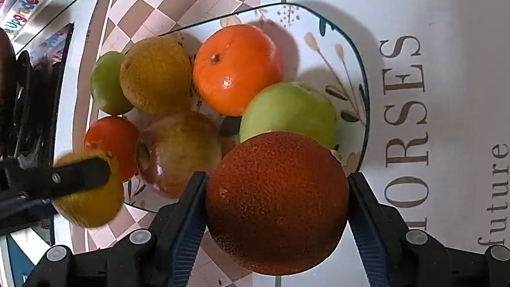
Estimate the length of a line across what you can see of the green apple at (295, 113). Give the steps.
Real size ≈ 5.0 cm
Edges: (245, 109), (336, 117)
Size in the image = √((336 − 245)² + (117 − 109)²) = 91 px
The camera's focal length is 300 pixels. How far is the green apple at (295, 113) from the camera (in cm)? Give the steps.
Depth = focal length × real size / size in the image = 300 × 5.0 / 91 = 16.5 cm
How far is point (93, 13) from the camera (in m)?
0.397
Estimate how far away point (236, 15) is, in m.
0.219
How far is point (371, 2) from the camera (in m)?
0.202
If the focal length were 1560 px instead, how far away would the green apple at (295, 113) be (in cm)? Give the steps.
Depth = focal length × real size / size in the image = 1560 × 5.0 / 91 = 85.7 cm
